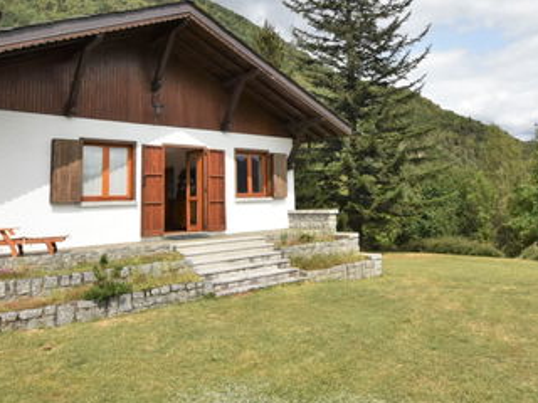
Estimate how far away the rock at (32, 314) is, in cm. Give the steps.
Endpoints: (18, 316), (43, 312)
True size ≈ 35.3 cm
Size in the image = √((43 − 18)² + (316 − 312)²) = 25 px
Focal length ≈ 450 px
Distance from the camera = focal length × true size ÷ size in the image = 450 × 35.3 ÷ 25 = 635.4 cm
